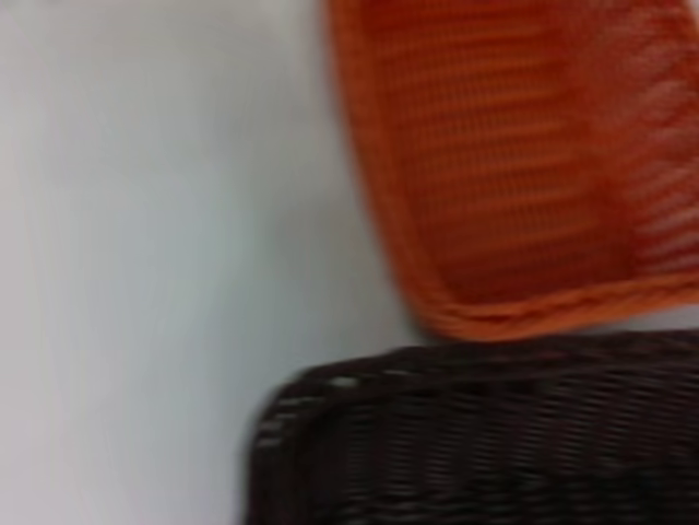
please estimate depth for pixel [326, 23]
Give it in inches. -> It's roughly 16.7 in from the lens.
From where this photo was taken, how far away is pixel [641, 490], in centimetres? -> Around 33.4 cm.
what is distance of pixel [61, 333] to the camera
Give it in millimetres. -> Maybe 322 mm.
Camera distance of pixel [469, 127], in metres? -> About 0.401 m.
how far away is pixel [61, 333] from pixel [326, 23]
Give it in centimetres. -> roughly 24.5 cm
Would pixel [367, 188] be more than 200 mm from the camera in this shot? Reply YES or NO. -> YES
